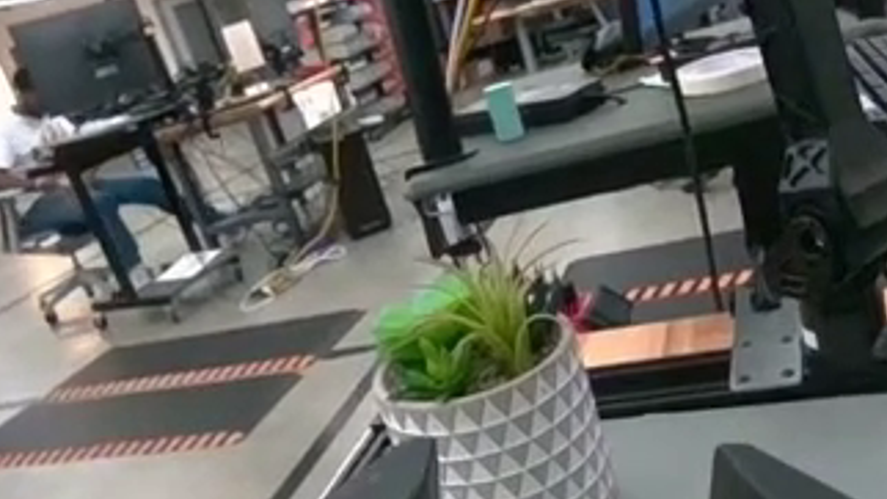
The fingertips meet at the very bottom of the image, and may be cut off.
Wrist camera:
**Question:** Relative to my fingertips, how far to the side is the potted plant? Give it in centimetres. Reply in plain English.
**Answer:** That's 2.2 centimetres left.

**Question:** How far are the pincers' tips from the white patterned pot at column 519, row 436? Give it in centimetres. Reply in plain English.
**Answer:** The fingertips are 39.9 centimetres from the white patterned pot.

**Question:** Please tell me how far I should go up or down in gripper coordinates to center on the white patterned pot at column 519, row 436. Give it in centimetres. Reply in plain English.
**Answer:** The up/down move of the end effector in its own frame that lines it up with the white patterned pot at column 519, row 436 is 17.8 centimetres down.

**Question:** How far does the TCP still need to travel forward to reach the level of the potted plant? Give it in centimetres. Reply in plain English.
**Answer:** 37.9 centimetres from the fingertips.

